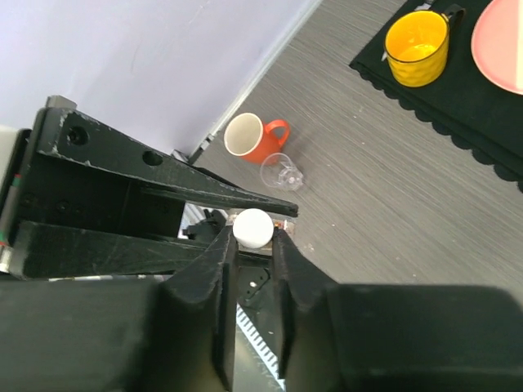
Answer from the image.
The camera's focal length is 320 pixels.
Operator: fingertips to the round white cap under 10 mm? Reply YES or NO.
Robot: NO
